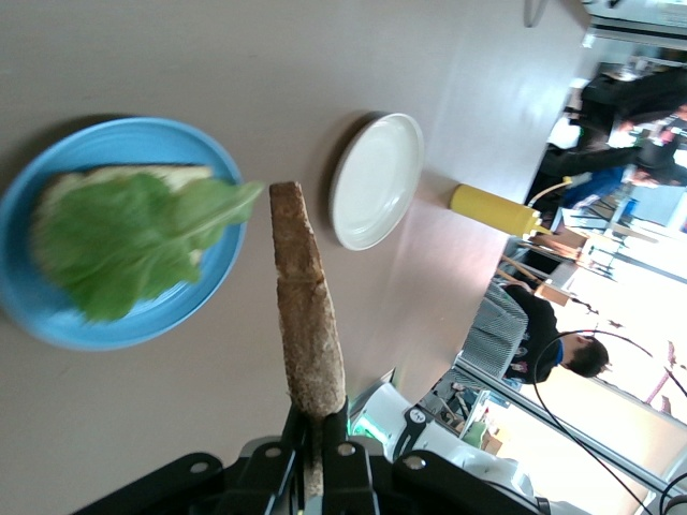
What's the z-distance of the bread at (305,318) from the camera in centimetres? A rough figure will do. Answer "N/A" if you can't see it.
The camera is 14 centimetres from the bread at (305,318).
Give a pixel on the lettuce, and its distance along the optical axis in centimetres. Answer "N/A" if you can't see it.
(129,241), 32 centimetres
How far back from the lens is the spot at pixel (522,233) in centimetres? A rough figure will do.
It's 81 centimetres away.
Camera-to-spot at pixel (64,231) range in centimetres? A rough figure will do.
29 centimetres or so.
